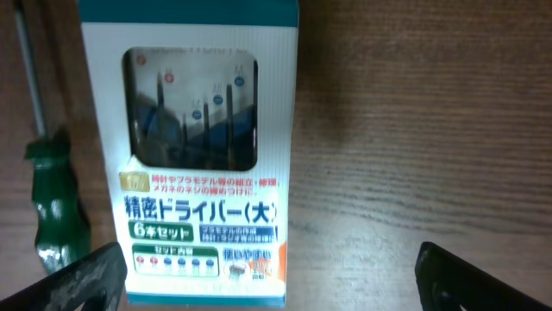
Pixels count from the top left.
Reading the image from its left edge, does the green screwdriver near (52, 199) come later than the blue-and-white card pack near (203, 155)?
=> No.
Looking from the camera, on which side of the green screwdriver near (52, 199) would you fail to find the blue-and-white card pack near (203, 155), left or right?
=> Left.
